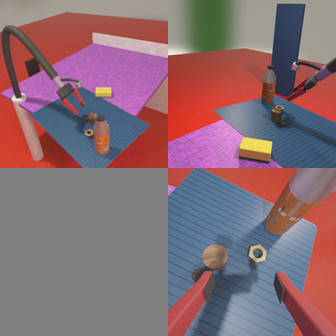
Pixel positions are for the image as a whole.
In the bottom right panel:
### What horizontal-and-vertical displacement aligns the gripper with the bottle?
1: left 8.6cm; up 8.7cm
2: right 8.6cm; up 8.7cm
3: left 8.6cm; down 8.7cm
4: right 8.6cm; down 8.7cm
2

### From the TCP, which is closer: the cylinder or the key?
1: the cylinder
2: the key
1

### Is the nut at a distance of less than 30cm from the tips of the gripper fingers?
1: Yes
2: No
1

